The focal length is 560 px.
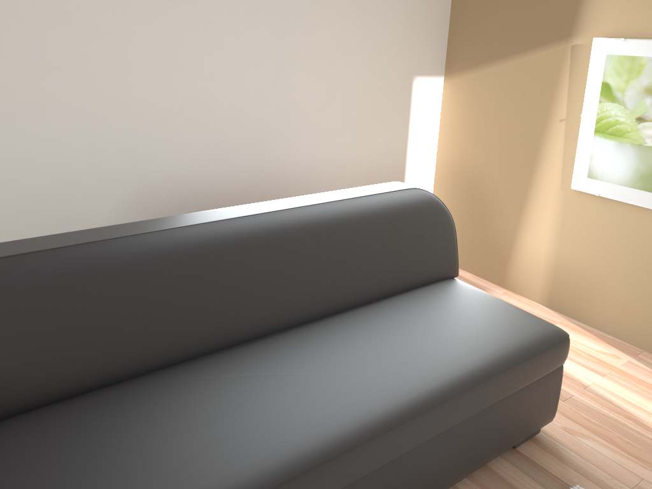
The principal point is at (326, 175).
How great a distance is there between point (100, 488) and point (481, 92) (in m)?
2.99

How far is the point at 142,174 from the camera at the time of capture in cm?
267

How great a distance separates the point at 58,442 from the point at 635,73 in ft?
9.30

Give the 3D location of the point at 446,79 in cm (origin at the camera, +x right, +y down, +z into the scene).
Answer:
(81, -64, 376)

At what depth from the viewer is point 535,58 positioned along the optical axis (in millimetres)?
3226

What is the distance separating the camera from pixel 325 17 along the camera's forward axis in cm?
310

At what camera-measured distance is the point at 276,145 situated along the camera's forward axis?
3.09 meters

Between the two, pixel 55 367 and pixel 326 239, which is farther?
pixel 326 239

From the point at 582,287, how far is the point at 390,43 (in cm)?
180

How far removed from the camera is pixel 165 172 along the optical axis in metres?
2.74

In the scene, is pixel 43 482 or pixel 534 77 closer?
pixel 43 482

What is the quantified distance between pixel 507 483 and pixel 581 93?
6.55ft

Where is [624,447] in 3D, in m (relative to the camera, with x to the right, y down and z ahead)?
(1.17, 1.06, 2.19)

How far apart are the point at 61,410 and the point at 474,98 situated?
9.49 feet

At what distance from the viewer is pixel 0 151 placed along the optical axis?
2.29m

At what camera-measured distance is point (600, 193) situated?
2.98 metres

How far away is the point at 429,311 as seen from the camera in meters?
2.19

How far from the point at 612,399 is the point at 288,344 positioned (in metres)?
1.57

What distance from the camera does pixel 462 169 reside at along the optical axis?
374 centimetres

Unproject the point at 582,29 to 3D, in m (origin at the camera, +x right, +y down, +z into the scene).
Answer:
(1.37, -0.78, 2.98)

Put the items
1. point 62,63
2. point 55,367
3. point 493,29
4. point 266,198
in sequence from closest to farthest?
point 55,367 < point 62,63 < point 266,198 < point 493,29

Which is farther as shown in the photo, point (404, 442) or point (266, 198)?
point (266, 198)

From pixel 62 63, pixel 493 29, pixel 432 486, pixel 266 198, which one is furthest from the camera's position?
pixel 493 29
